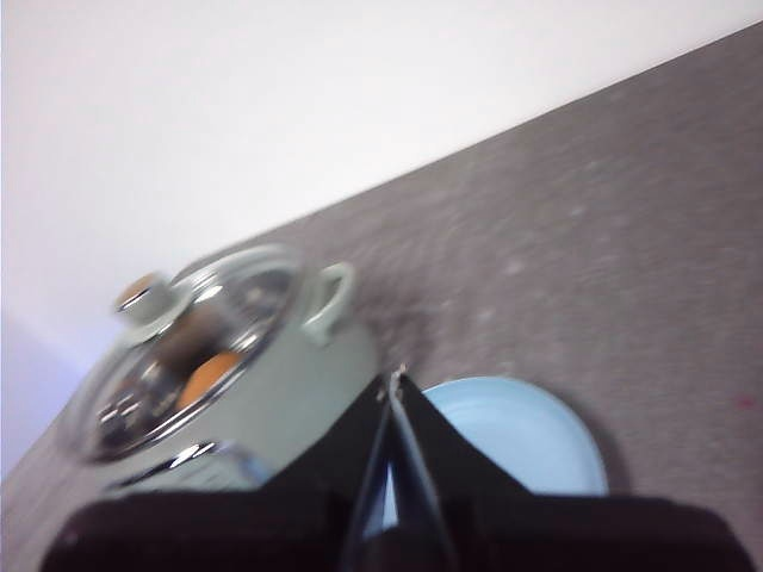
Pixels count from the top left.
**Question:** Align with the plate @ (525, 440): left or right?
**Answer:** Right.

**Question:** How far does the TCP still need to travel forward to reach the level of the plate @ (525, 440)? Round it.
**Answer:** 18 cm.

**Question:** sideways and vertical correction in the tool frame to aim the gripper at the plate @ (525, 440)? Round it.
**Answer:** Right by 9 cm; down by 15 cm.

